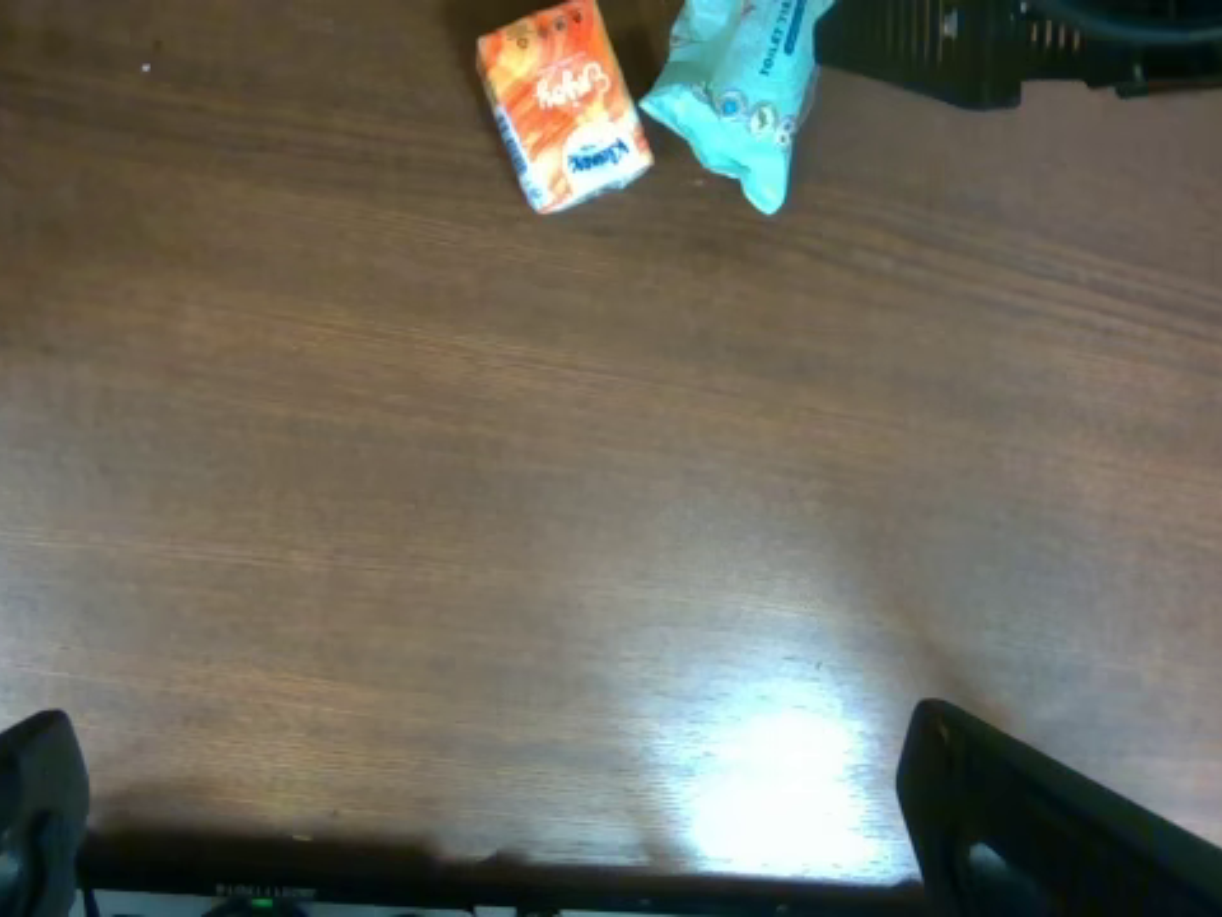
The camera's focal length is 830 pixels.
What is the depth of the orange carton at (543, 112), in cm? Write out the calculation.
True size ≈ 5.5 cm
Opposite edges: (499, 130), (623, 82)
Apparent size = √((623 − 499)² + (130 − 82)²) = 133 px
Distance = focal length × true size / apparent size = 830 × 5.5 / 133 = 34.3 cm
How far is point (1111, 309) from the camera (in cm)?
42.6
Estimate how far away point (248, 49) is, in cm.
34.7
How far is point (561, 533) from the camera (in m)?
0.396
